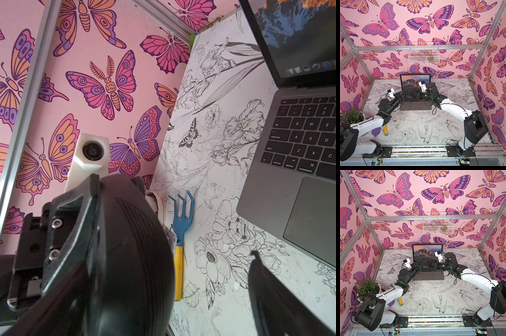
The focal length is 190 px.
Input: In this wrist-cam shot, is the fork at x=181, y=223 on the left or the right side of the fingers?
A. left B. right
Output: B
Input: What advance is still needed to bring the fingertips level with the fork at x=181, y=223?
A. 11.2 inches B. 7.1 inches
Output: A
